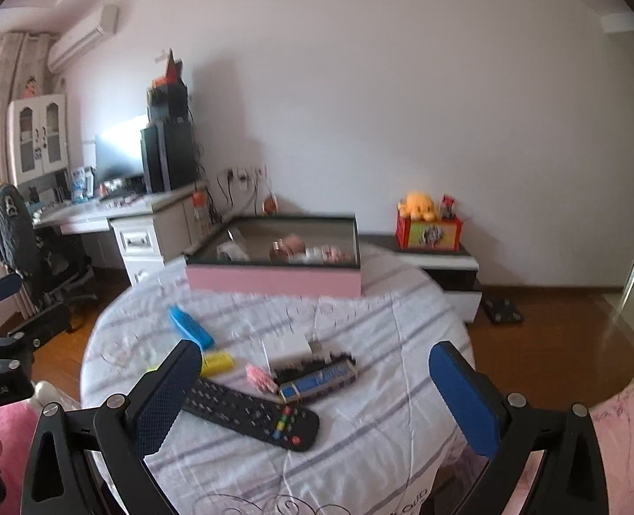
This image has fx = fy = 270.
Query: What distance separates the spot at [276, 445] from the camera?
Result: 19 cm.
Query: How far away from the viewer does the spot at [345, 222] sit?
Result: 60 cm.
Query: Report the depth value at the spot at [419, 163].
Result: 135 cm.
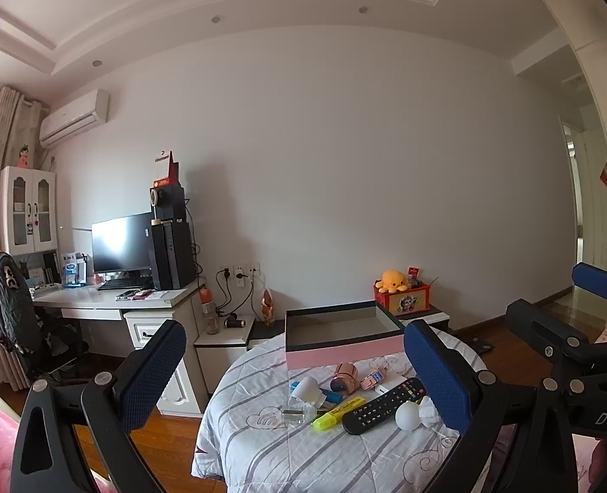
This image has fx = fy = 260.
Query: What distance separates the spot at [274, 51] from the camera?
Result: 157 cm.
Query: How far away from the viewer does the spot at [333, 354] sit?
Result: 54 cm.
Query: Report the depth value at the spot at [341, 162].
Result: 165 cm.
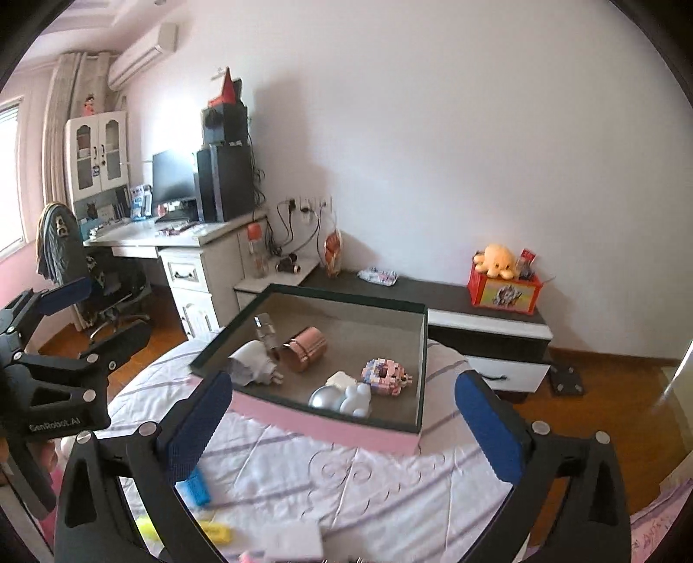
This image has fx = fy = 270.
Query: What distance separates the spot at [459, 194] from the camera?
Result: 109 cm.
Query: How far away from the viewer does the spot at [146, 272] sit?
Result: 203 cm.
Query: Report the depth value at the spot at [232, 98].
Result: 94 cm.
